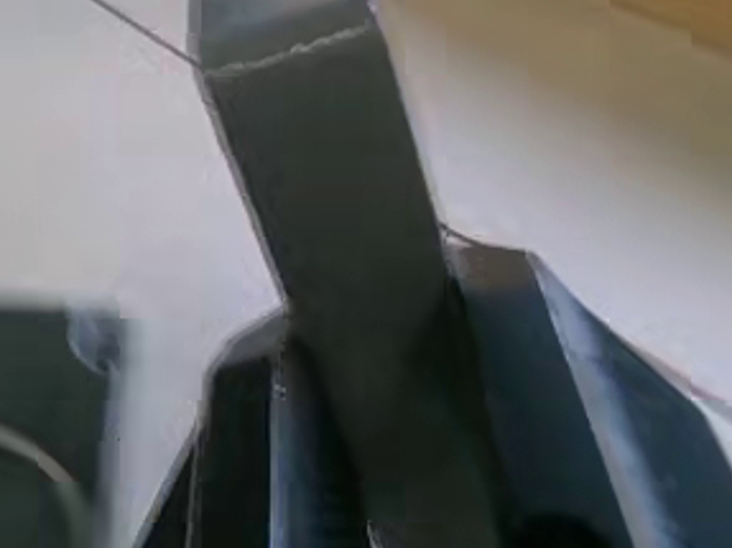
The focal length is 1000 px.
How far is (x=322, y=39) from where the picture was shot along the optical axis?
0.074m

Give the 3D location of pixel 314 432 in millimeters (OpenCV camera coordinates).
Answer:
(-4, 12, 78)

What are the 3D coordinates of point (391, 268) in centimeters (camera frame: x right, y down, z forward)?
(0.2, 0.0, 8.1)

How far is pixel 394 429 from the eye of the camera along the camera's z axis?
84mm

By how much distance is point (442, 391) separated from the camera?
84 mm

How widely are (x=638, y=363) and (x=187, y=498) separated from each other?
3.4cm

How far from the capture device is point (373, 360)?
0.271 ft

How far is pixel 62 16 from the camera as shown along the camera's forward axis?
12.49 inches

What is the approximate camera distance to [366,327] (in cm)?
8.2

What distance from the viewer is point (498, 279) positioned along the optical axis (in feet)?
0.266

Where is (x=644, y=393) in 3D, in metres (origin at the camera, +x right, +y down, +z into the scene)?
(0.019, 0.008, 0.071)

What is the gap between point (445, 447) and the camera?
85mm

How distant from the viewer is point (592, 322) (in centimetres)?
7.7
